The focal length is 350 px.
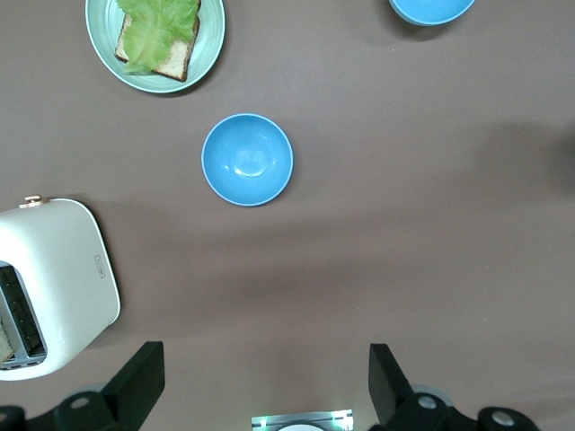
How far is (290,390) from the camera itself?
657 millimetres

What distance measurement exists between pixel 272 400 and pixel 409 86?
0.607 meters

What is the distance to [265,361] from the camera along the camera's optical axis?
0.644 metres

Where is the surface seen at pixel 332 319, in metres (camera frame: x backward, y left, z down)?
(-0.625, -0.076, 0.179)

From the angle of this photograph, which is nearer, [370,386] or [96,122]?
[370,386]

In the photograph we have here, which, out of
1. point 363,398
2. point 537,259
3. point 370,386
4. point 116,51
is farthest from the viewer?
point 363,398

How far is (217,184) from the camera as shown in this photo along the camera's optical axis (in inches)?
20.94

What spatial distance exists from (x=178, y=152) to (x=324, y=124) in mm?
240

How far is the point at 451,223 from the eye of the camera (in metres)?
0.588

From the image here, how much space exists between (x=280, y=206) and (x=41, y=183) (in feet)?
1.307

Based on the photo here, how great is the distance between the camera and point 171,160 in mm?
565

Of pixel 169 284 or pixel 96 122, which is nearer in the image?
pixel 96 122

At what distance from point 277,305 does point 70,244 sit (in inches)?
13.33

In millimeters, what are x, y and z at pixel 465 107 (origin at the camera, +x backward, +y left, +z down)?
(-547, -278, -178)

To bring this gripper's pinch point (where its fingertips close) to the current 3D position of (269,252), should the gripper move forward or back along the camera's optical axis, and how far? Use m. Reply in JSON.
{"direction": "forward", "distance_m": 0.434}

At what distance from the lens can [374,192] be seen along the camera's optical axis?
577 mm

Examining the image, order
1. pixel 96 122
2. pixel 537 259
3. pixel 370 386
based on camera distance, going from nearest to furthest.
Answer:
pixel 370 386
pixel 96 122
pixel 537 259

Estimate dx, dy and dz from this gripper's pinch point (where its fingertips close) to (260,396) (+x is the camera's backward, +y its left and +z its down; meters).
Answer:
(-0.496, 0.046, 0.275)

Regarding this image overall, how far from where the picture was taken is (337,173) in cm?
57.0

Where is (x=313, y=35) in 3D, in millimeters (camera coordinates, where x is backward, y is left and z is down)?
(-525, -35, -279)

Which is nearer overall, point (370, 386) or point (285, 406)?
point (370, 386)

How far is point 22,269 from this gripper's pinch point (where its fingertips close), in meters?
0.412

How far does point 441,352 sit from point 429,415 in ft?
2.044

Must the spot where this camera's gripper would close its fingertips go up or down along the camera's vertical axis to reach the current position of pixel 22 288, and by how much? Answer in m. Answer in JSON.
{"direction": "down", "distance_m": 0.032}

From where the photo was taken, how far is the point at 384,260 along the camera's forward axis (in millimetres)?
602

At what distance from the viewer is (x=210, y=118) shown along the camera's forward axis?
55.2 centimetres

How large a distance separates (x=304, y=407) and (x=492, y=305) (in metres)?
0.398
